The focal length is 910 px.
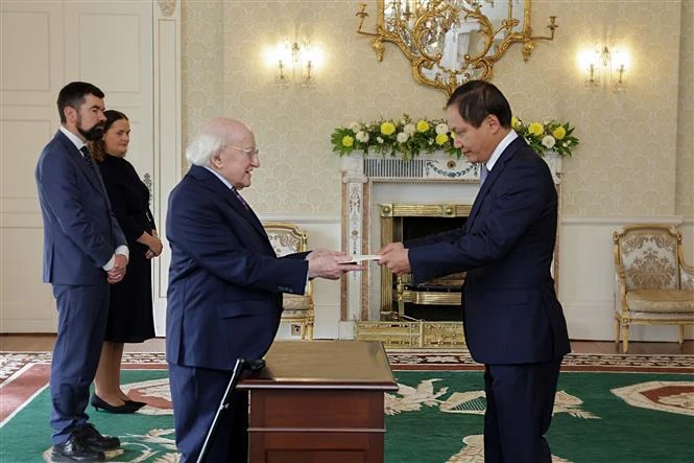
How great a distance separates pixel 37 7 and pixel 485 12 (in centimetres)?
406

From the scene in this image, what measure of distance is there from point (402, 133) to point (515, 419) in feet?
16.3

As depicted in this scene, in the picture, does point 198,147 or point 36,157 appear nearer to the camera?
point 198,147

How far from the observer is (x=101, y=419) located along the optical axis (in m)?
5.27

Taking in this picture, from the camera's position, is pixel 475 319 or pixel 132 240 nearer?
pixel 475 319

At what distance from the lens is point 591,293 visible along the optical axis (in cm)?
827

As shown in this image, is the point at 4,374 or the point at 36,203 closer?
the point at 4,374

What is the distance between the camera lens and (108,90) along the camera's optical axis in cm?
829

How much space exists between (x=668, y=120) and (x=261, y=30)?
3.74 metres

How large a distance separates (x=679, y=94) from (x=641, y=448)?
457 cm

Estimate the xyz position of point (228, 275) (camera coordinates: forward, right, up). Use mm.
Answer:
(3023, -395, -146)

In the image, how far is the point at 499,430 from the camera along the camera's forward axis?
321 centimetres

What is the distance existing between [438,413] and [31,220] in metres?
4.66

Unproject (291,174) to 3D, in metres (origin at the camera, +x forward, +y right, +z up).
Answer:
(8.22, -0.50, 0.52)

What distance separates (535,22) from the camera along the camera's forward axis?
8148 mm

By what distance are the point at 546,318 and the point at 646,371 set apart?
406 centimetres

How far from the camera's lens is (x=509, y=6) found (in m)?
8.12

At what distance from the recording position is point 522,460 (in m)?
3.16

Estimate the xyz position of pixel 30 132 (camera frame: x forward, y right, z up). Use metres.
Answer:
(8.29, -2.88, 0.90)

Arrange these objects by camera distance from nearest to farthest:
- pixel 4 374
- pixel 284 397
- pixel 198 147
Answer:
pixel 284 397 < pixel 198 147 < pixel 4 374

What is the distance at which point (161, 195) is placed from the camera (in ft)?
27.2

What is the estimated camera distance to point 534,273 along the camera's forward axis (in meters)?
3.15

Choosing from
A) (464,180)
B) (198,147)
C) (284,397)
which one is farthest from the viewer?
(464,180)
